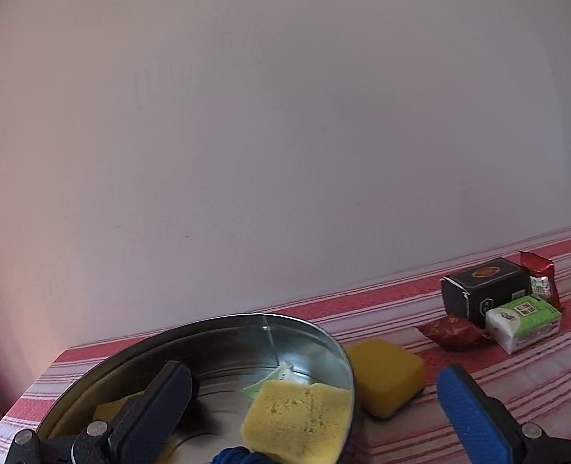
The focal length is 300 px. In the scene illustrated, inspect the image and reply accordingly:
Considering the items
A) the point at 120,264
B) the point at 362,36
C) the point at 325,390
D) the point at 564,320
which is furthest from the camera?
the point at 120,264

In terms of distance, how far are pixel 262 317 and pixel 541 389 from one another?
10.11 inches

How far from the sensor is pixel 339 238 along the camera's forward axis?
0.462 meters

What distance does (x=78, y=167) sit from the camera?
43.8 centimetres

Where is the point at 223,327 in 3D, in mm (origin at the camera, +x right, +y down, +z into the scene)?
(-64, 94, 291)

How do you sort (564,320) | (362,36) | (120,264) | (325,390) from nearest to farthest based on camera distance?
(325,390) < (564,320) < (362,36) < (120,264)

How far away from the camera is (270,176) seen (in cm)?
44.4

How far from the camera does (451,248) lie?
1.522 feet

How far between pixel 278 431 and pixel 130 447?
0.128 metres

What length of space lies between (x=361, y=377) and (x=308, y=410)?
0.184 feet

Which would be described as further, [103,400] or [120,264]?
[120,264]

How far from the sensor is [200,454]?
7.37 inches

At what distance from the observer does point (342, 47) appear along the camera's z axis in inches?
15.95

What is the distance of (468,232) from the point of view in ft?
1.505

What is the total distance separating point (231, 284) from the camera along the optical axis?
18.68 inches

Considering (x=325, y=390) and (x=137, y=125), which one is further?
(x=137, y=125)

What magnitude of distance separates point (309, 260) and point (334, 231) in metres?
0.060

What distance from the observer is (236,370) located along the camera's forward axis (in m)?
0.286

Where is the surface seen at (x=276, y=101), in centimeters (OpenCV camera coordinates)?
(-1.6, -19.4, 42.4)

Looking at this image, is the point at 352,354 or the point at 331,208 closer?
the point at 352,354

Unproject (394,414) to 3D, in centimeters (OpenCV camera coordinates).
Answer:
(8.2, 13.7, 19.0)

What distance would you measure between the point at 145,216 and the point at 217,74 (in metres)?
0.246

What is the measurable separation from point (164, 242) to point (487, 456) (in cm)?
48.2
